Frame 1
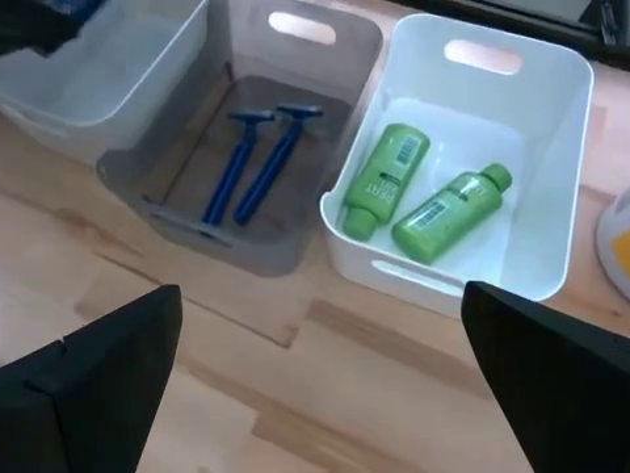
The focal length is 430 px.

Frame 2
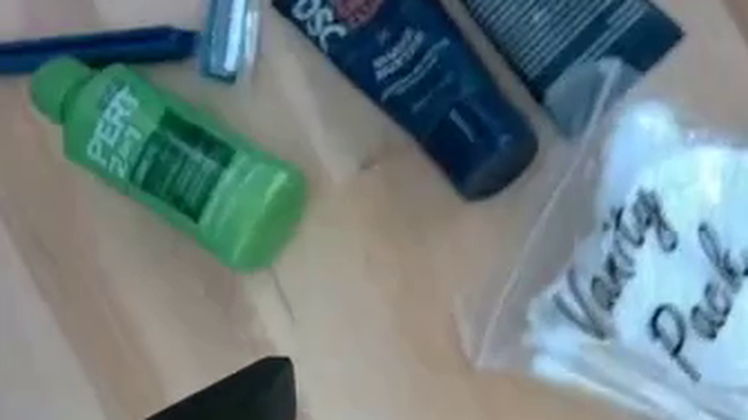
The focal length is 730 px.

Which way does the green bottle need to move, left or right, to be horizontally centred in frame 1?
Left
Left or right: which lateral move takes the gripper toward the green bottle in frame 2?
Left
